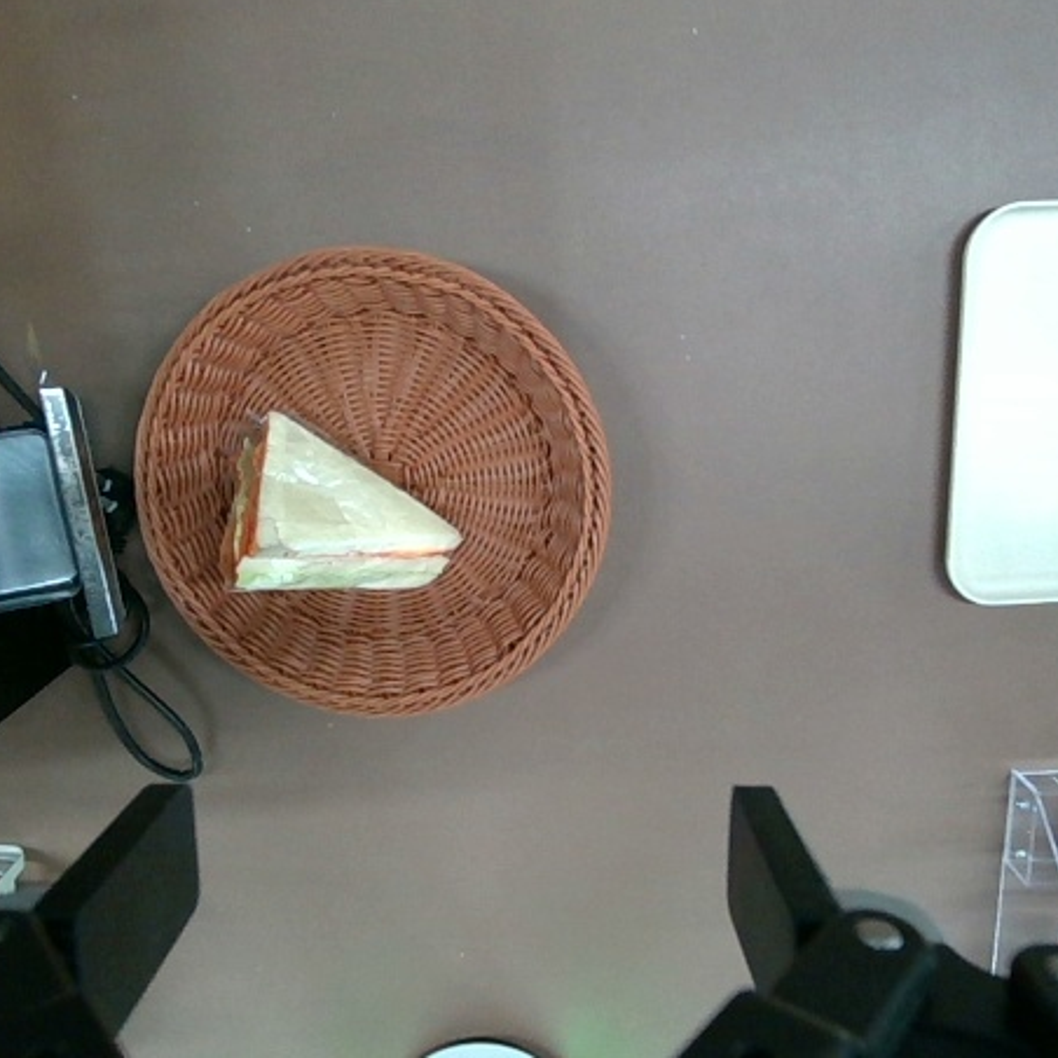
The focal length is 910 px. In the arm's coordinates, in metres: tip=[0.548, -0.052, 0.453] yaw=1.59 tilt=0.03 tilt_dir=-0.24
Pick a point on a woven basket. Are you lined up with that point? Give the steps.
Woven basket: pixel (394, 349)
Going straight down, the gripper lands at: (520, 456)
Offset right in the picture: about -0.079 m
Offset up in the picture: about 0.071 m
Picture right, in the arm's axes = (cos(yaw), sin(yaw)) = (cos(1.59), sin(1.59)) = (-0.019, 1.000)
Picture up, in the arm's axes = (-sin(yaw), cos(yaw)) = (-1.000, -0.019)
Move = offset right * picture right + offset up * picture up = -0.079 * (-0.019, 1.000) + 0.071 * (-1.000, -0.019) = (-0.069, -0.080) m
New position = tip + move = (0.548, -0.052) + (-0.069, -0.080) = (0.479, -0.132) m
Length of the move = sqrt((-0.069)^2 + (-0.080)^2) = 0.106 m
Lined up (within 0.02 m)? 0.106 >= 0.02, so no
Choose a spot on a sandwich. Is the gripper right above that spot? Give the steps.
Sandwich: pixel (314, 520)
Going straight down, the gripper lands at: (520, 456)
Offset right in the picture: about -0.115 m
Offset up in the picture: about -0.023 m
Picture right, in the arm's axes = (cos(yaw), sin(yaw)) = (cos(1.59), sin(1.59)) = (-0.019, 1.000)
Picture up, in the arm's axes = (-sin(yaw), cos(yaw)) = (-1.000, -0.019)
Move = offset right * picture right + offset up * picture up = -0.115 * (-0.019, 1.000) + (-0.023) * (-1.000, -0.019) = (0.025, -0.115) m
New position = tip + move = (0.548, -0.052) + (0.025, -0.115) = (0.573, -0.167) m
Length of the move = sqrt(0.025^2 + (-0.115)^2) = 0.118 m
Lined up (within 0.02 m)? 0.118 >= 0.02, so no
